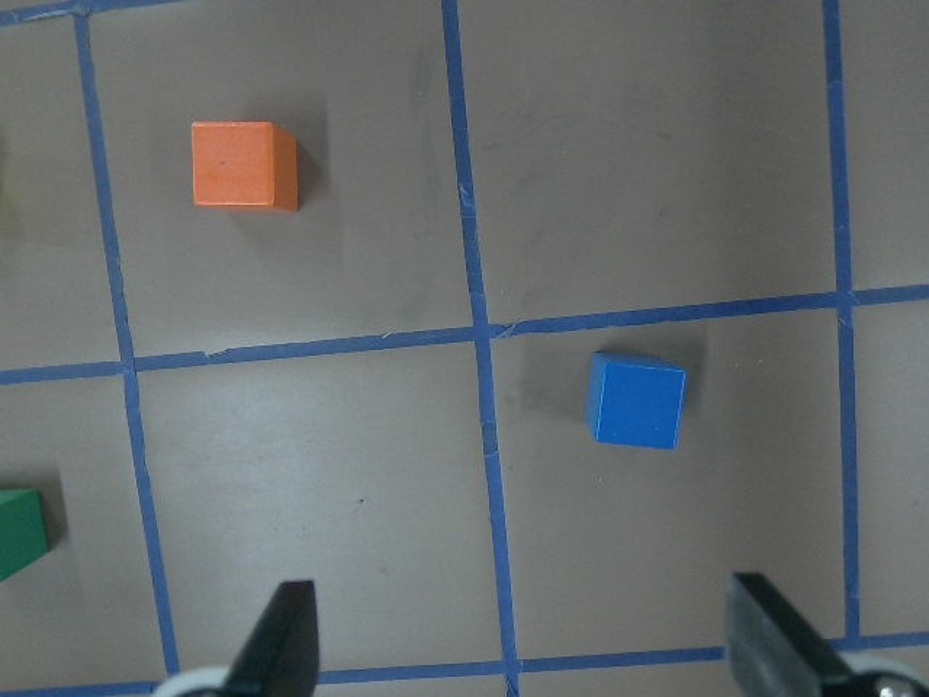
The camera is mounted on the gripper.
- Work out how much the end effector should move sideways and vertically to point at the blue block.
- You'd go 0.087 metres right and 0.005 metres up.
- Tell me the along-axis distance from the gripper's tips to the blue block.
- Close to 0.239 metres.
- Is the fingertip distance to the green cube shorter than 0.9 metres? Return a boolean.
- True
